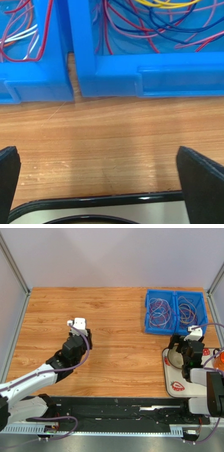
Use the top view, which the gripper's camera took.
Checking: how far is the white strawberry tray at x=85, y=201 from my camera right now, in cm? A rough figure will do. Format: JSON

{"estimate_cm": 18}

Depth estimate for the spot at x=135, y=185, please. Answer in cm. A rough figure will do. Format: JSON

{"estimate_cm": 20}

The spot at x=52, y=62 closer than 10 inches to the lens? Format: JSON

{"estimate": true}

